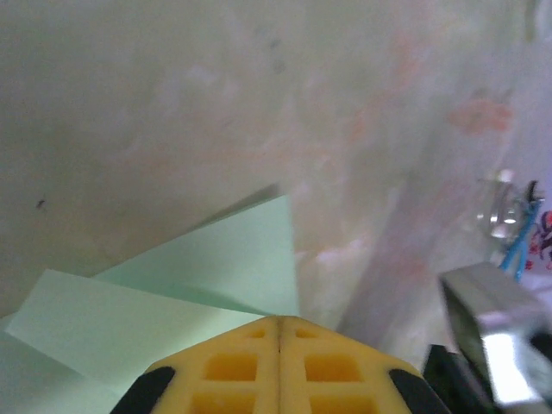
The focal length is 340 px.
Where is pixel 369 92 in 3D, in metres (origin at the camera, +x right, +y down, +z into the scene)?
(0.041, -0.051, 0.150)

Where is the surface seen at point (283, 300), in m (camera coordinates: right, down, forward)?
(0.003, 0.037, 0.133)

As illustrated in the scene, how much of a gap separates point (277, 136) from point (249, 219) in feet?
0.10

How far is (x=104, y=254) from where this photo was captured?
0.08 metres

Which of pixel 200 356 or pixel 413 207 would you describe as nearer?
pixel 200 356

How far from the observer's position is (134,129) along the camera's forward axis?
0.272 feet

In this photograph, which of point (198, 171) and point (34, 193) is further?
point (198, 171)

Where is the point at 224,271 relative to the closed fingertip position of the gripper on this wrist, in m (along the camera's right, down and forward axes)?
(-0.018, -0.009, 0.015)

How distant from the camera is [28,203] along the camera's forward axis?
0.231 ft

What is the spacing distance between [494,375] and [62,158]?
0.510 ft

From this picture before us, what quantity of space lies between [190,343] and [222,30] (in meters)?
0.09

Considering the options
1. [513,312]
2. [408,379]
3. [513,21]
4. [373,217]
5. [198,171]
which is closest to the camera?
[408,379]

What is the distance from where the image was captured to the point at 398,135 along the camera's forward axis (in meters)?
0.18

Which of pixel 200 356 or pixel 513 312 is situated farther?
pixel 513 312

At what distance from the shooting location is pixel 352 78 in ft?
0.46

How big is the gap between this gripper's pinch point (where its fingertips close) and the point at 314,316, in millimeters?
64

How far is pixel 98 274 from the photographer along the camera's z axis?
0.08 m

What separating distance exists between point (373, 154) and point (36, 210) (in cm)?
13.5

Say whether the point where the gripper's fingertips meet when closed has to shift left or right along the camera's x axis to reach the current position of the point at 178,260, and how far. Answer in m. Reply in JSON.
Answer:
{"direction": "left", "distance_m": 0.029}

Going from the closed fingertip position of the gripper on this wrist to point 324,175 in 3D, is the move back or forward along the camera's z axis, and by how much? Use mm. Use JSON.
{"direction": "forward", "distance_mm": 43}

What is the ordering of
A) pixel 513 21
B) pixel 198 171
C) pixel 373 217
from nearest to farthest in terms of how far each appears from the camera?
pixel 198 171 → pixel 373 217 → pixel 513 21

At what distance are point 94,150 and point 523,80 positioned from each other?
399 mm

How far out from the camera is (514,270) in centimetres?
49.5

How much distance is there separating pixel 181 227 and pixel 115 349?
3.7 cm

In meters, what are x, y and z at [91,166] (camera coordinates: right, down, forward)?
(-0.042, -0.009, 0.078)

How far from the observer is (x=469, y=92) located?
236mm

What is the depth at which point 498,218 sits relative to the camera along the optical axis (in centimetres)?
33.4
